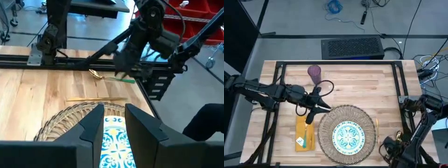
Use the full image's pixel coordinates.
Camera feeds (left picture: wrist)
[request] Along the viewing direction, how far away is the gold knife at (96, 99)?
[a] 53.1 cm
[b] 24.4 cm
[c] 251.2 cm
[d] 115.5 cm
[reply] a
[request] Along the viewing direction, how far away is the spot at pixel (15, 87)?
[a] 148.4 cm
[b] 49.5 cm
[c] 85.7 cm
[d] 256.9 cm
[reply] b
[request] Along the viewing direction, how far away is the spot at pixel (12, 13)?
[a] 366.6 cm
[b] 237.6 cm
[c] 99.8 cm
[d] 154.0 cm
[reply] b
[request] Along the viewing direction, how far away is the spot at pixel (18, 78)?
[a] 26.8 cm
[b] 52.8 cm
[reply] b
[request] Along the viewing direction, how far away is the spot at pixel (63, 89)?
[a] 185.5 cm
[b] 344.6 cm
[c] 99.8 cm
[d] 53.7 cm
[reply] d
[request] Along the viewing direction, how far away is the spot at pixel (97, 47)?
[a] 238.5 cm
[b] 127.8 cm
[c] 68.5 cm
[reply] a
